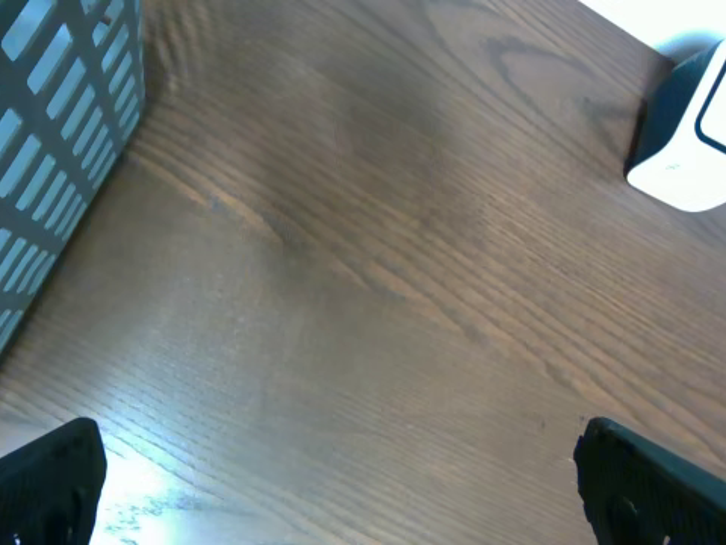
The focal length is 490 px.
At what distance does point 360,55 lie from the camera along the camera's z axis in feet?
1.361

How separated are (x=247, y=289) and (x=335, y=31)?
0.756 feet

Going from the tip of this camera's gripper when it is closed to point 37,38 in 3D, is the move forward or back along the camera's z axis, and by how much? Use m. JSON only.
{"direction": "forward", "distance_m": 0.061}

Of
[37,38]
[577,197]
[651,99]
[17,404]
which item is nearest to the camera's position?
[37,38]

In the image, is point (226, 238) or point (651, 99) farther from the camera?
point (651, 99)

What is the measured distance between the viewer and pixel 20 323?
31.8cm

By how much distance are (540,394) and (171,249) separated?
0.316 m

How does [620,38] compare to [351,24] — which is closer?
[351,24]

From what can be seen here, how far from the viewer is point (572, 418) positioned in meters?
0.418

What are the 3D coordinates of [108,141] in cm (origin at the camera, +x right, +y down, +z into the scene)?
(-15.0, -7.7, 27.9)

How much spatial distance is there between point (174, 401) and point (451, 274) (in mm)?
234

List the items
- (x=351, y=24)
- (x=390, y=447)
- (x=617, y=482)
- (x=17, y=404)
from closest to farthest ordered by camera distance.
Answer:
(x=617, y=482) → (x=17, y=404) → (x=390, y=447) → (x=351, y=24)

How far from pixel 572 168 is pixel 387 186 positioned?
17.9 cm

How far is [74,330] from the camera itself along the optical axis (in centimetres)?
32.6

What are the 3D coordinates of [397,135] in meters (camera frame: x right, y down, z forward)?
(0.028, -0.114, 0.413)

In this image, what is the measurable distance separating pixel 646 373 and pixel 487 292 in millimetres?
166

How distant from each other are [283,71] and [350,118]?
0.215 feet

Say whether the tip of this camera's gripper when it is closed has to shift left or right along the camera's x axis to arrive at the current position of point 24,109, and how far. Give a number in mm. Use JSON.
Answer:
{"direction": "left", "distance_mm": 115}

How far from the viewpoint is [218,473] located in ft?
1.110

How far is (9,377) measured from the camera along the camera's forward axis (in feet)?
1.021

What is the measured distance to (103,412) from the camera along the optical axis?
32.4cm

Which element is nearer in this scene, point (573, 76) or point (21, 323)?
point (21, 323)

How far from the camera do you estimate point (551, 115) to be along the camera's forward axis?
457 mm

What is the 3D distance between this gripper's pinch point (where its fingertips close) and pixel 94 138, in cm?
23.2

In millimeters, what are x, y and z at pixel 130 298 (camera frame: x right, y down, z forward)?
(-165, 19, 339)

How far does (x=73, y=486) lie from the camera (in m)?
0.086

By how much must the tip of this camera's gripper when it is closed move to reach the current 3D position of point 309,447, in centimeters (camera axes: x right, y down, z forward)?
(-3.4, 9.4, 26.3)
